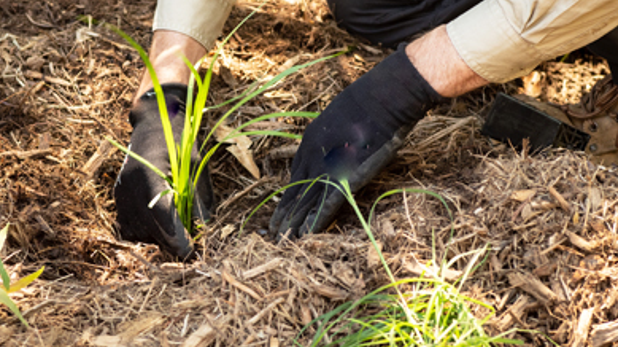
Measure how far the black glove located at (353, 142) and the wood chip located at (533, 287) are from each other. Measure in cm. about 22.3 centimetres
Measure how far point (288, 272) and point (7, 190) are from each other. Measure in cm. about 31.4 centimetres
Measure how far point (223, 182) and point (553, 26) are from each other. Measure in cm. about 38.5 centimetres
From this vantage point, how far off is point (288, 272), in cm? about 78.1 centimetres
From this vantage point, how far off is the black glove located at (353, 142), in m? about 0.878 metres
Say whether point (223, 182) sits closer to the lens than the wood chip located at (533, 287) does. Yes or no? no
